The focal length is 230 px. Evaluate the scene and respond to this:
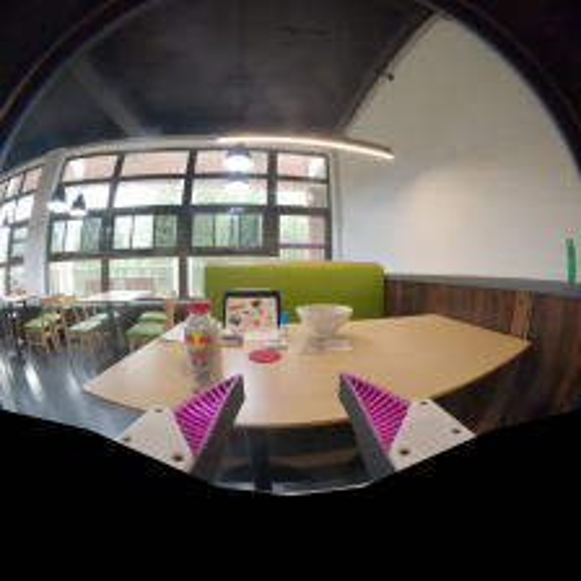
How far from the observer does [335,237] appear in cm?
326.7

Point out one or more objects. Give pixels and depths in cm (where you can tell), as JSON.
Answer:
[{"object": "light wooden table", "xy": [312, 372], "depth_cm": 48.1}, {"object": "white bowl", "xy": [322, 322], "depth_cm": 70.6}, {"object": "wooden wall panel", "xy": [494, 304]}, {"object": "red cap", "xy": [198, 307], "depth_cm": 34.7}]

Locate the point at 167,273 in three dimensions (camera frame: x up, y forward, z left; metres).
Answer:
(0.233, 3.023, 1.863)

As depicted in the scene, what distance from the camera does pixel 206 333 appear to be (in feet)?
1.11

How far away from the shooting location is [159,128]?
2.36 meters

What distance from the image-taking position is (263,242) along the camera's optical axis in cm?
331.3

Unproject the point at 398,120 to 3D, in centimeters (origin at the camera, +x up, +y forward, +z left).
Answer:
(145.2, 135.9, -91.5)

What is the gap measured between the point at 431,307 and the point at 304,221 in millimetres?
2614

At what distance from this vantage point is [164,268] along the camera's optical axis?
3003 millimetres

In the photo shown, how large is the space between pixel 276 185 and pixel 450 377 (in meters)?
3.43

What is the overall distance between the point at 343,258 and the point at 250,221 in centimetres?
146.9

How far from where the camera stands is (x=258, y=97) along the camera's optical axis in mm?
2066

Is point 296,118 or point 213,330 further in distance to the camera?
point 296,118

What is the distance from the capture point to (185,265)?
121.53 inches

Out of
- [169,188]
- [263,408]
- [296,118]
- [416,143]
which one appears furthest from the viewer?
[169,188]

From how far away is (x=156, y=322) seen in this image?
213.1 centimetres

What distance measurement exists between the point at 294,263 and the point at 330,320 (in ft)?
2.93

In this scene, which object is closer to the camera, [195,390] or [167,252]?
[195,390]
